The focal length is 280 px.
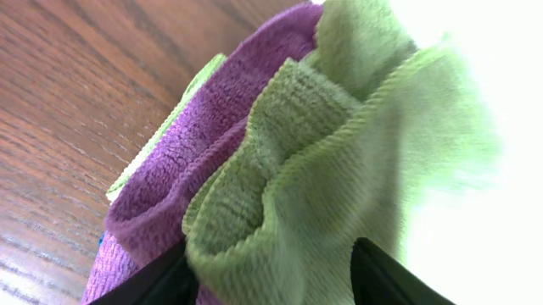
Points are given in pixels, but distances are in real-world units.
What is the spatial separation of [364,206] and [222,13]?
0.173m

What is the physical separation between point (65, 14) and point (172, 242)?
155 millimetres

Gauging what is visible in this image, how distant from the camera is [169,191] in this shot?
9.5 cm

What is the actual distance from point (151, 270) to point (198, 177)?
34mm

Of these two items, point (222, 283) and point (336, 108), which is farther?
point (336, 108)

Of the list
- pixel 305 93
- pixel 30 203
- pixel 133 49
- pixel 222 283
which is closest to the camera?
pixel 222 283

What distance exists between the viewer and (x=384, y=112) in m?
0.096

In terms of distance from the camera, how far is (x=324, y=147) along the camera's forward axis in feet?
0.307

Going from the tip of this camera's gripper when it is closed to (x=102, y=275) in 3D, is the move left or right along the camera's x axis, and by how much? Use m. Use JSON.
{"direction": "left", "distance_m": 0.068}

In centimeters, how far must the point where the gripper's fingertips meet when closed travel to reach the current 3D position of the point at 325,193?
2.7

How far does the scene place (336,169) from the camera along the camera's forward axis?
0.096 m

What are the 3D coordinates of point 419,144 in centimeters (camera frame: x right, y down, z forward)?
(5.7, -0.3, 10.7)

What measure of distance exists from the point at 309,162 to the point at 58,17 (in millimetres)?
167

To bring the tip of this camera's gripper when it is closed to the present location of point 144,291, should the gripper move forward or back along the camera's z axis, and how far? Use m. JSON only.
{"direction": "back", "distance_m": 0.036}

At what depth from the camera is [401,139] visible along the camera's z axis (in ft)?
0.340

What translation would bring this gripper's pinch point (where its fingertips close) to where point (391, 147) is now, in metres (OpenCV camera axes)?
(0.045, -0.036, 0.008)

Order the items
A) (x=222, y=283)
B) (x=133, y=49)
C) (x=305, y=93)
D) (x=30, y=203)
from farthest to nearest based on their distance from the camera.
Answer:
(x=133, y=49) > (x=30, y=203) > (x=305, y=93) > (x=222, y=283)

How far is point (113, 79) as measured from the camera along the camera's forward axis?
0.538 ft

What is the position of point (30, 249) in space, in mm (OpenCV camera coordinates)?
(-123, 49, 138)

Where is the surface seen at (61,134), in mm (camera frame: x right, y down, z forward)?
(-116, -10, 149)

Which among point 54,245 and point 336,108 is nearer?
point 336,108

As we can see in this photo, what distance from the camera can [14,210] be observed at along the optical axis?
0.447 ft

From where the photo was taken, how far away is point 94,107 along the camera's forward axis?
158 mm

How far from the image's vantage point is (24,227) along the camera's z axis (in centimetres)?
13.7

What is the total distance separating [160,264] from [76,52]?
14.8 cm

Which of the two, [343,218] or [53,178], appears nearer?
[343,218]
